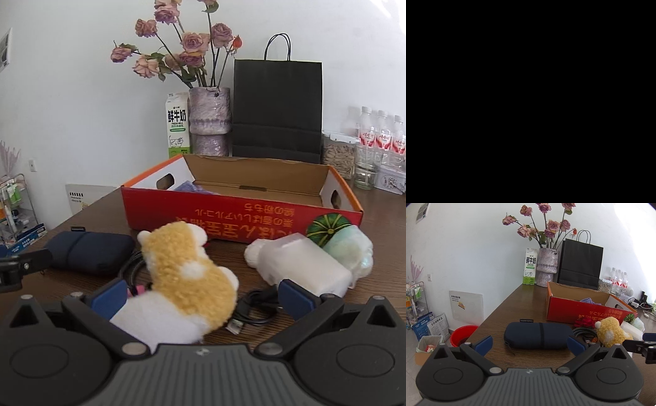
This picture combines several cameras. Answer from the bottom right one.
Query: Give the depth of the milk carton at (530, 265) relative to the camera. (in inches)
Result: 27.3 inches
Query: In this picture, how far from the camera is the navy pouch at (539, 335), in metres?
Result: 0.212 metres
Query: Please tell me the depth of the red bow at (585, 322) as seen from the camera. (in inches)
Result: 10.7 inches
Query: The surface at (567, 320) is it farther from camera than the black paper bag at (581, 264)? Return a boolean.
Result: false
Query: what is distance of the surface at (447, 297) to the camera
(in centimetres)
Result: 100.9 centimetres
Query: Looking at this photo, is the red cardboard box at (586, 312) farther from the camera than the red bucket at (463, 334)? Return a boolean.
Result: false
